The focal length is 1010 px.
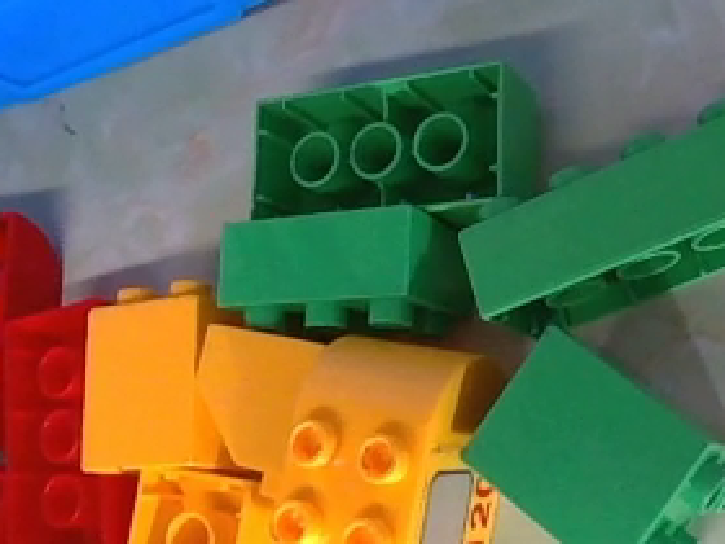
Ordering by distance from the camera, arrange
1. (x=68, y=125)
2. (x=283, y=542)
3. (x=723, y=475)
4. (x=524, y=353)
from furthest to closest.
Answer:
(x=68, y=125)
(x=524, y=353)
(x=283, y=542)
(x=723, y=475)

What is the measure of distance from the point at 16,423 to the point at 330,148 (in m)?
0.11

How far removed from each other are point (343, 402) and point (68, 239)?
134mm

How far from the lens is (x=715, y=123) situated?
17.9cm

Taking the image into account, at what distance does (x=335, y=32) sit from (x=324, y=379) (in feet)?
0.34

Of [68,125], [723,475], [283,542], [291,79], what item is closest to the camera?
[723,475]

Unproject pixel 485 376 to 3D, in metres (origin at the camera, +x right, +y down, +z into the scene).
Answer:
(0.025, 0.022, 0.205)

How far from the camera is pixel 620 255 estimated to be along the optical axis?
183mm

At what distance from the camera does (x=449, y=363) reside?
198 mm

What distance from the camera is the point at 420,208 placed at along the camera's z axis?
0.21 metres

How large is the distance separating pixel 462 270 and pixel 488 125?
3.2cm

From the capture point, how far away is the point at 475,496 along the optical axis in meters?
0.21

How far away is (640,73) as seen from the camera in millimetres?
223

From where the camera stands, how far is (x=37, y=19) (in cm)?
26.4

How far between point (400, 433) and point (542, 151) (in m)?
0.08

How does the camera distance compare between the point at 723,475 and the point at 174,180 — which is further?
the point at 174,180

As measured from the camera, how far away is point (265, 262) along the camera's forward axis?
22.6cm

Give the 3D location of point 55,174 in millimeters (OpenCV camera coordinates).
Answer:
(-87, -27, 311)

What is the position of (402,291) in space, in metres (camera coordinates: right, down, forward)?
(0.009, 0.004, 0.206)

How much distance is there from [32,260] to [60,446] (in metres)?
0.06

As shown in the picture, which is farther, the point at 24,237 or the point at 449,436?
the point at 24,237

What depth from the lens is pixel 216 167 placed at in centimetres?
28.1

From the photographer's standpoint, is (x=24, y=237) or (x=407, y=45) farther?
(x=24, y=237)
